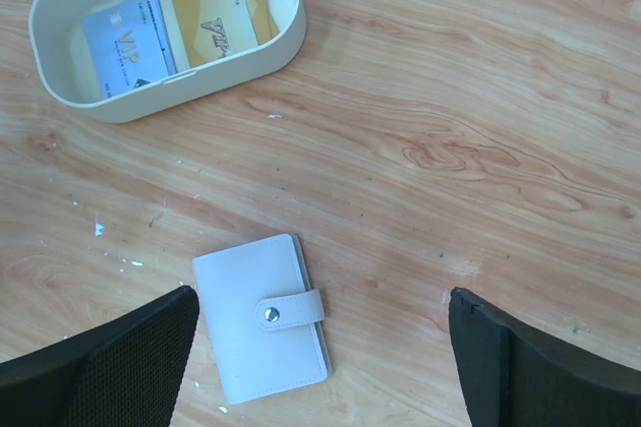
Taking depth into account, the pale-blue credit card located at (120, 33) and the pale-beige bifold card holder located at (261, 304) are 9.3 in apart.
